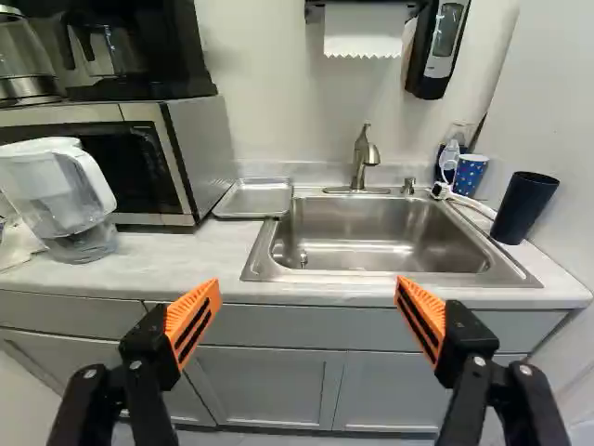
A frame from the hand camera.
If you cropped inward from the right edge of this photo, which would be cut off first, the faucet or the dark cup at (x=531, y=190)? the dark cup
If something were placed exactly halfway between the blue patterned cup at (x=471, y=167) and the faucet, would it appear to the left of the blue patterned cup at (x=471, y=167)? yes
